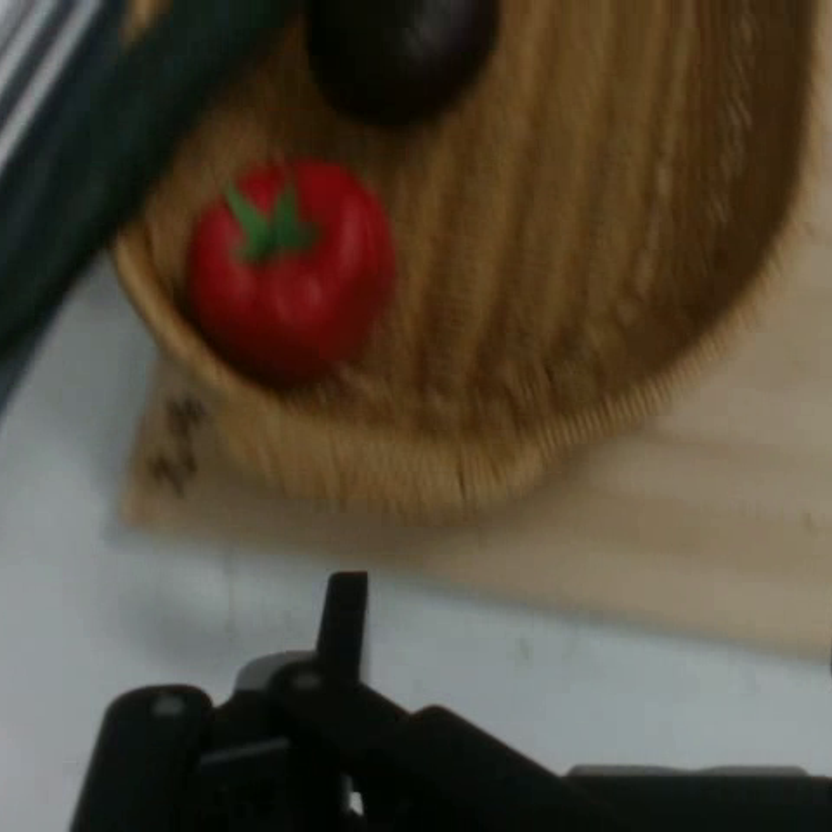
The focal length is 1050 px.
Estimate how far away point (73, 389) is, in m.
0.442
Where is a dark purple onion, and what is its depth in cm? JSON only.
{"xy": [399, 49], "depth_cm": 41.0}
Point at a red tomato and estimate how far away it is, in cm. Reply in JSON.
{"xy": [292, 267], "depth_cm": 38.6}
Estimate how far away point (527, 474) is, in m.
0.351
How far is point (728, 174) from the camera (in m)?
0.420
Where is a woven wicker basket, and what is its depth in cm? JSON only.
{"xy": [630, 260], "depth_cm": 42.8}
